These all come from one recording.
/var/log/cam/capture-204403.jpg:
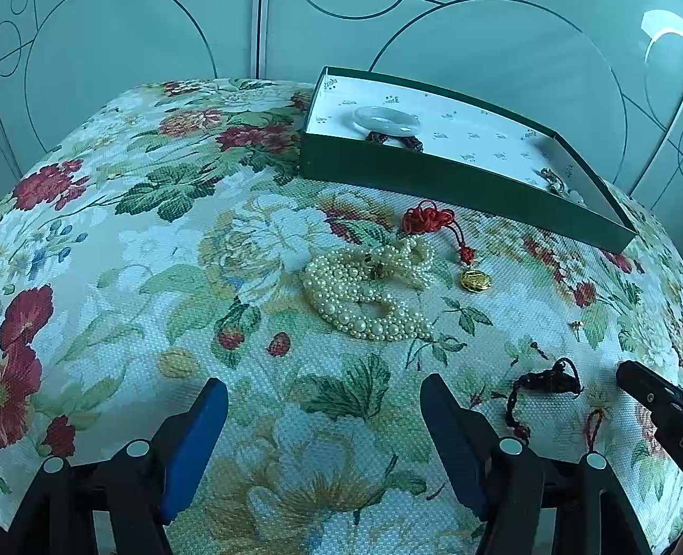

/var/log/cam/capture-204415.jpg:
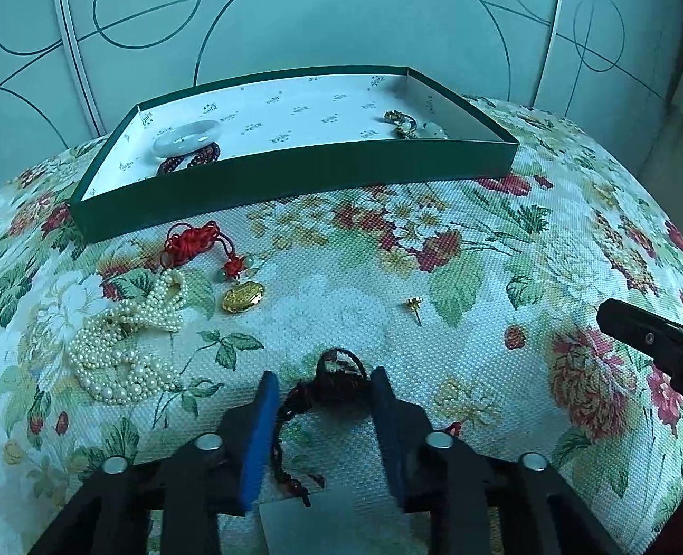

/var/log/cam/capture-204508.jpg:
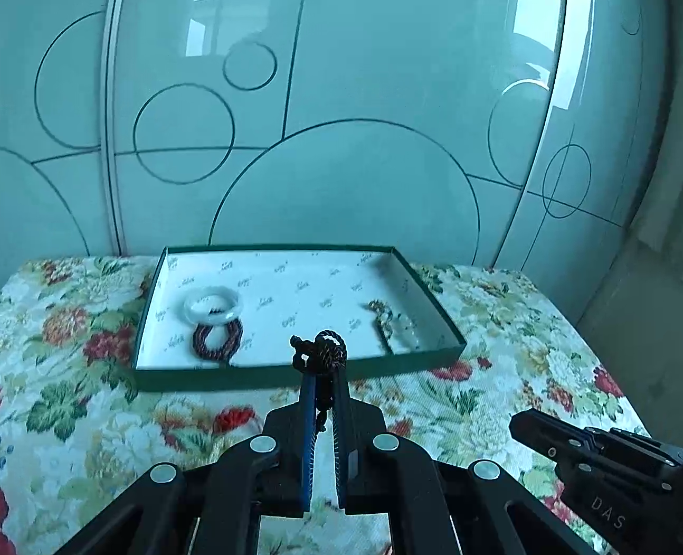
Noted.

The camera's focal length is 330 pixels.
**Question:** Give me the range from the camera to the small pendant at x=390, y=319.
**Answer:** 38.9 cm

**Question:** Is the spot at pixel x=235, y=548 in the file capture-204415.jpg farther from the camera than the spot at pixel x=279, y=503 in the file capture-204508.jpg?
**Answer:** yes

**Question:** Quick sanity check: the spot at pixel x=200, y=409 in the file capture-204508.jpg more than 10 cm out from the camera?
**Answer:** yes

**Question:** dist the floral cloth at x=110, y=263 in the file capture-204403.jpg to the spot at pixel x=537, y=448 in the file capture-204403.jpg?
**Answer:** 25.2 cm

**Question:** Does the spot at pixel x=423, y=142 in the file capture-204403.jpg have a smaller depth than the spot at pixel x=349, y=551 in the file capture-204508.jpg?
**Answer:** no

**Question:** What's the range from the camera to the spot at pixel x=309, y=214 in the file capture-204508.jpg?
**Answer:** 49.7 cm

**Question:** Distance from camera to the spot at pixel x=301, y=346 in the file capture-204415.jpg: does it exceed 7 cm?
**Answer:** yes

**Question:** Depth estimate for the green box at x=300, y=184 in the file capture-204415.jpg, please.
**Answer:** 19.9 cm

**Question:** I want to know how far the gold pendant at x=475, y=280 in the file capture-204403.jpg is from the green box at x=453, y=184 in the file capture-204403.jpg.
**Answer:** 7.8 cm

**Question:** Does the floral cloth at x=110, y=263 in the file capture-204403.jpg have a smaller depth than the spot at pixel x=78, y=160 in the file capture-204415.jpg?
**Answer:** yes

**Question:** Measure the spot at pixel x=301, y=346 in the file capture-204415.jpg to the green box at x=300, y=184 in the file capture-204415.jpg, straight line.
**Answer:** 10.8 cm

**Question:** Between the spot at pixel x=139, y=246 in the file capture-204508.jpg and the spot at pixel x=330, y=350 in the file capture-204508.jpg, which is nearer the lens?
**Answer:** the spot at pixel x=330, y=350 in the file capture-204508.jpg

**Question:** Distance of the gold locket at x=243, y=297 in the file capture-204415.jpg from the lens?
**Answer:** 14.9 cm

